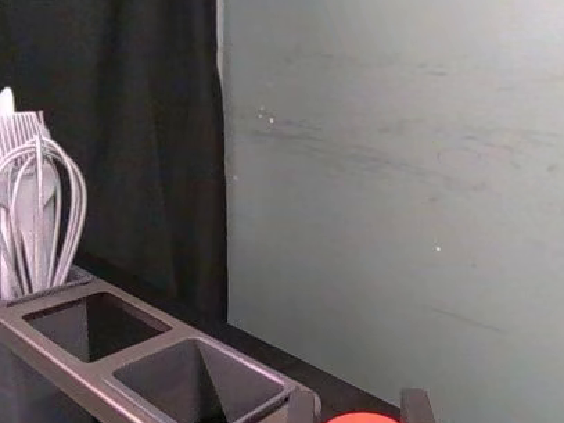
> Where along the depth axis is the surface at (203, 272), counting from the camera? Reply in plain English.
Along the camera's viewing axis, the surface at (203, 272) is 102.3 cm out.
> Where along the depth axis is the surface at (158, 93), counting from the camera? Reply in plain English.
Along the camera's viewing axis, the surface at (158, 93) is 92.1 cm out.
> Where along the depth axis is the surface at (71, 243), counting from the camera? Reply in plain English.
Along the camera's viewing axis, the surface at (71, 243) is 30.2 cm out.
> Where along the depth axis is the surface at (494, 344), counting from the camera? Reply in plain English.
Along the camera's viewing axis, the surface at (494, 344) is 70.9 cm out.
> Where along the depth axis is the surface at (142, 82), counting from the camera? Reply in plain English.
Along the camera's viewing axis, the surface at (142, 82) is 90.7 cm out.
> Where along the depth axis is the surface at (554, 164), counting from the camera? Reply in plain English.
Along the camera's viewing axis, the surface at (554, 164) is 61.4 cm out.
